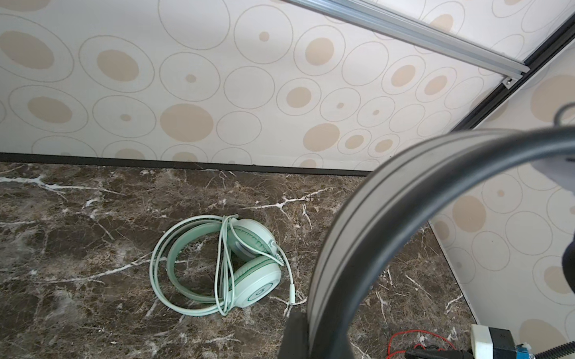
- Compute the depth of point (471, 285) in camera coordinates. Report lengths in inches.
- 30.1 in
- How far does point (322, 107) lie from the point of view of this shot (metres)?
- 0.637 m
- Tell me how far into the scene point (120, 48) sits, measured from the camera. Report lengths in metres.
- 0.455 m
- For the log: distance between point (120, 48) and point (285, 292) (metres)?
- 0.508 m
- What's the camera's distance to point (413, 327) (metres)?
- 0.615 m
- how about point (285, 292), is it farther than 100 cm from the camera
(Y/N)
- N
